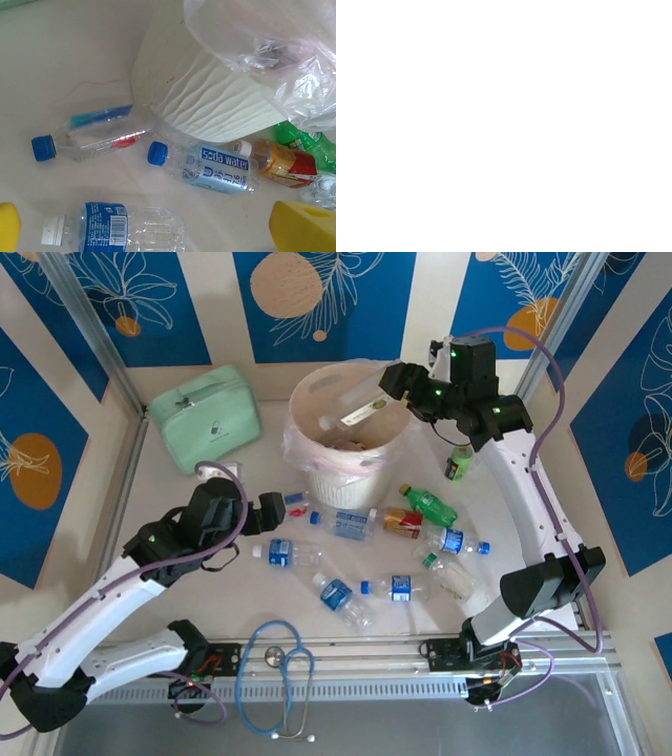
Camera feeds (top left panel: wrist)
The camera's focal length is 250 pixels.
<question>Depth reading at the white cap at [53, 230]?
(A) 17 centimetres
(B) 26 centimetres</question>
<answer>B</answer>
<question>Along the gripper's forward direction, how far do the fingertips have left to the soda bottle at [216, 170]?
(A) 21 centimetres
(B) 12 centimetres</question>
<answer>A</answer>
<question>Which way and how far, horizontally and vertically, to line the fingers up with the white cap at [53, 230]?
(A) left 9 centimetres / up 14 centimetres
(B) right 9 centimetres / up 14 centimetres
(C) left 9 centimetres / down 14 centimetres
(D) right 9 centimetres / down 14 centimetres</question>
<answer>C</answer>
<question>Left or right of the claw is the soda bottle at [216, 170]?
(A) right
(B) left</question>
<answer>A</answer>
